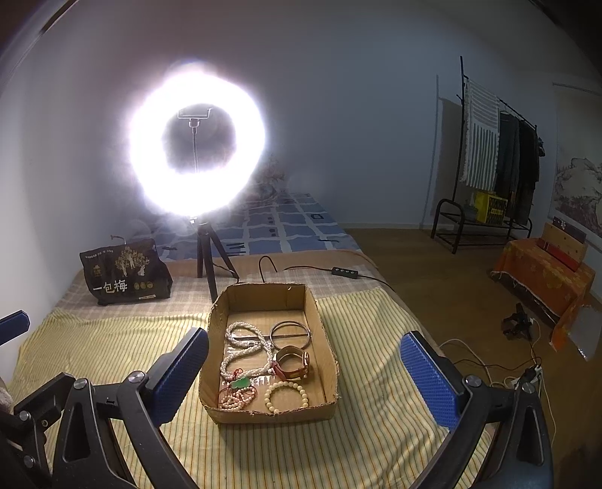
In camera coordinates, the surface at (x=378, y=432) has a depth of 23.7 cm.
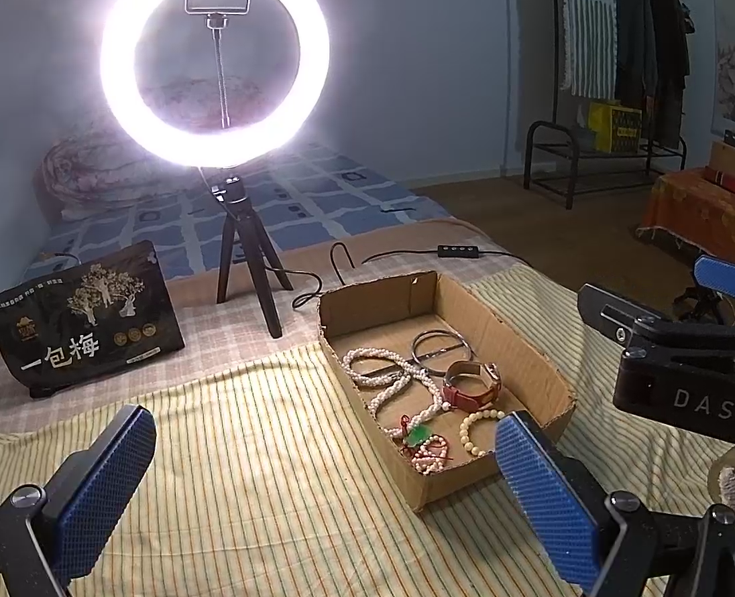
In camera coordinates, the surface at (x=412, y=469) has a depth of 27.7 cm.
